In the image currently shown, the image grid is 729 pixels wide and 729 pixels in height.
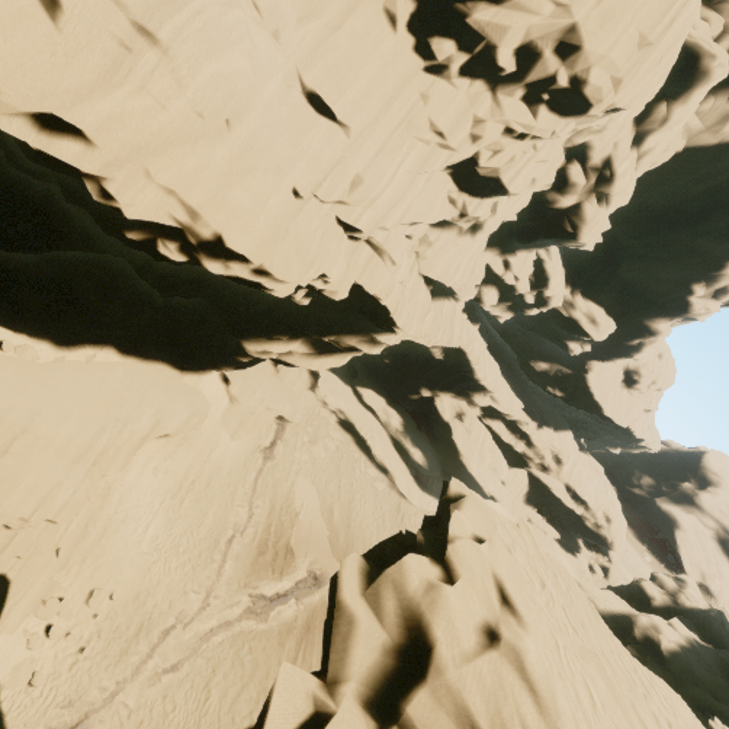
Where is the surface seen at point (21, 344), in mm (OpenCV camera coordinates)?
(-15257, -904, 19613)

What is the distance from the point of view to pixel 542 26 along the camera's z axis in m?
13.9

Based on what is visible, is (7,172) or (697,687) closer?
(7,172)

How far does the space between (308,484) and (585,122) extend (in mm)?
24820

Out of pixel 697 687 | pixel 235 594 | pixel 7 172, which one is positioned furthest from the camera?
pixel 697 687

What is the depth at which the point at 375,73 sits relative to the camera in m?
12.7

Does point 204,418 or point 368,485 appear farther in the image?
point 368,485

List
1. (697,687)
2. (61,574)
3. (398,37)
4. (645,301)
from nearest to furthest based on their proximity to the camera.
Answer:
(398,37), (61,574), (697,687), (645,301)

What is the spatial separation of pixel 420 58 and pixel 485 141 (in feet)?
12.6

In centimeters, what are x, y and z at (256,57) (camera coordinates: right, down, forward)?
(-207, -586, 843)

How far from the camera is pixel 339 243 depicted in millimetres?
13639

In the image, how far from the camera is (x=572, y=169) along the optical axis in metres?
23.9

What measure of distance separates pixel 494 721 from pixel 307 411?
98.5ft

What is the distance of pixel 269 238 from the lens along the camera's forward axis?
32.4ft

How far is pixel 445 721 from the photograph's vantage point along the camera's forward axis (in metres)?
5.68

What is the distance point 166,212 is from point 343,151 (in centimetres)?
648

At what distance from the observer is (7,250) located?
1387 centimetres

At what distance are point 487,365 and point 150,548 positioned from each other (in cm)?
2923

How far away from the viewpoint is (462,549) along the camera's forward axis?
7887 millimetres

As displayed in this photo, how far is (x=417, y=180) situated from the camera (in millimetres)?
15419

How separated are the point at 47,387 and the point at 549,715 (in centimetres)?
2158

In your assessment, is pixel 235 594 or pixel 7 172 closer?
pixel 7 172

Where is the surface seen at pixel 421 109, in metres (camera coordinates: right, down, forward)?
(1.78, -8.10, 14.45)
